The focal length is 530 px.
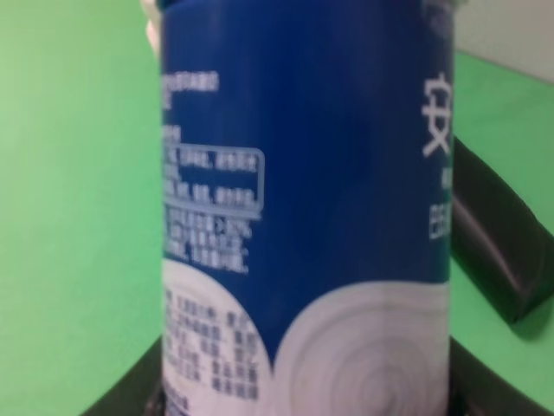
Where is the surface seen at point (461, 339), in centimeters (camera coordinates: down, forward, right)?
(9.8, 39.8, 13.7)

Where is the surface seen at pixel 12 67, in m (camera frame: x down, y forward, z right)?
(-0.153, 0.578, -0.289)

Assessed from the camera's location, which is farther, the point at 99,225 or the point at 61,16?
the point at 61,16

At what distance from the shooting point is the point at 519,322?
402 mm

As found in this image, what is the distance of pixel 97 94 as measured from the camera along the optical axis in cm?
54.8

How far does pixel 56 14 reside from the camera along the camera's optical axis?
62.7 cm

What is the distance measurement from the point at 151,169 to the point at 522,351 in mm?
343

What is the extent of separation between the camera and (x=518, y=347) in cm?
39.2

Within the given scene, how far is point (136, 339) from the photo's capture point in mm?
394

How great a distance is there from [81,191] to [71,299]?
10.7 cm

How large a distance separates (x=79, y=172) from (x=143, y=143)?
0.210ft

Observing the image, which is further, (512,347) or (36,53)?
(36,53)

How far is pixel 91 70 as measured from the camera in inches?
22.39

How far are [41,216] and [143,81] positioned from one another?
0.586 feet

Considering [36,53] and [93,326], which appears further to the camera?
[36,53]

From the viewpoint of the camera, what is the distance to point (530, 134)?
513 millimetres

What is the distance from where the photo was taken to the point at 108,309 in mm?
410

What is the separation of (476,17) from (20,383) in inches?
20.04

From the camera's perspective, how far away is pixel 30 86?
0.559 metres

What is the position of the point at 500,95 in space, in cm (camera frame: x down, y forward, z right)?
(-11.5, 54.3, 22.6)

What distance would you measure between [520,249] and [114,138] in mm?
371
